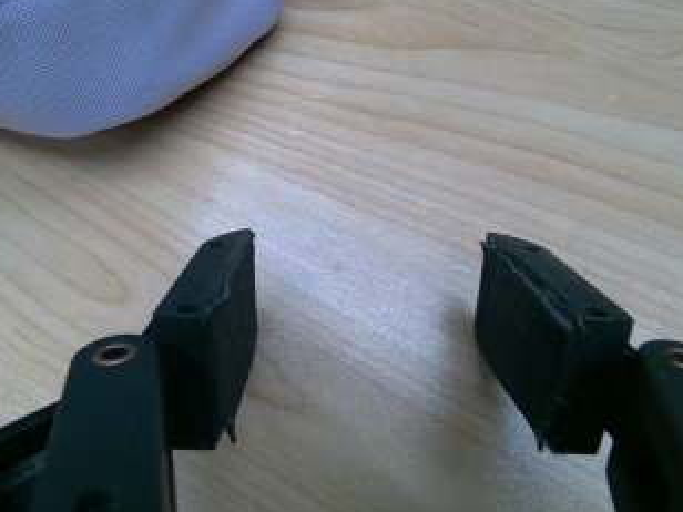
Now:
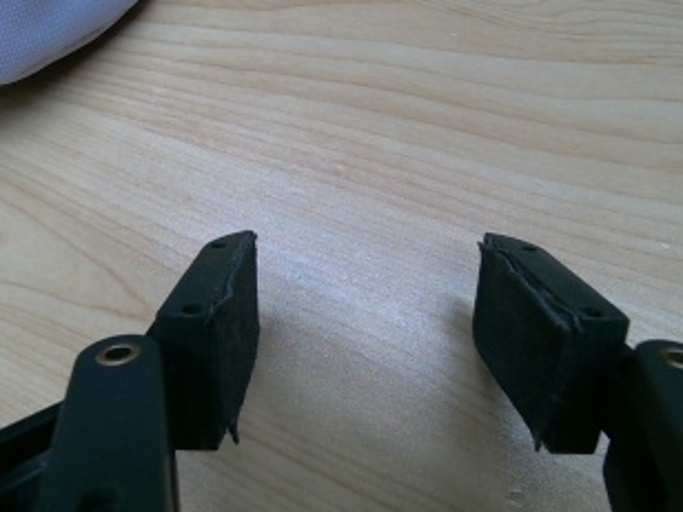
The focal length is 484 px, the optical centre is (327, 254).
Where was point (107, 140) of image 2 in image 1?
[241, 187]
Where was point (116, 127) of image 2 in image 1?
[250, 172]
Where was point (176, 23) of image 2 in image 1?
[305, 55]
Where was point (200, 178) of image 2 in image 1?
[350, 243]
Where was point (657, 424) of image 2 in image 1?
on the gripper
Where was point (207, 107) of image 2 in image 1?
[349, 158]
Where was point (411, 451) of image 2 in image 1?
out of view
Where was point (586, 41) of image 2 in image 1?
out of view
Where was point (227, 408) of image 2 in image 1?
on the gripper
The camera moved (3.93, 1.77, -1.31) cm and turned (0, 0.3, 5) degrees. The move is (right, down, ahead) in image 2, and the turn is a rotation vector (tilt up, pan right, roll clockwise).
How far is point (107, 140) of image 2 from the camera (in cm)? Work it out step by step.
Match in image 1: (241, 187)
Lens distortion: small
With the camera's turn undone = (241, 187) rotated by (0, -0.3, -5) degrees = (233, 195)
Shift in x = 233 − 107 = 126 px
Pixels from centre = 233 − 327 = -94 px
Depth = (focal length × move right − pixels from centre × move ahead) ÷ shift = (484 × 3.93 − (-94) × (-1.31)) ÷ 126 = (1902.12 − 123.14) ÷ 126 = 1778.98 ÷ 126 = 14.1 cm
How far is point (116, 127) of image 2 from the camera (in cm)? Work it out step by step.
Match in image 1: (250, 172)
Lens distortion: small
With the camera's turn undone = (250, 172) rotated by (0, -0.3, -5) degrees = (241, 179)
Shift in x = 241 − 116 = 125 px
Pixels from centre = 241 − 327 = -86 px
Depth = (focal length × move right − pixels from centre × move ahead) ÷ shift = (484 × 3.93 − (-86) × (-1.31)) ÷ 125 = (1902.12 − 112.66) ÷ 125 = 1789.46 ÷ 125 = 14.3 cm
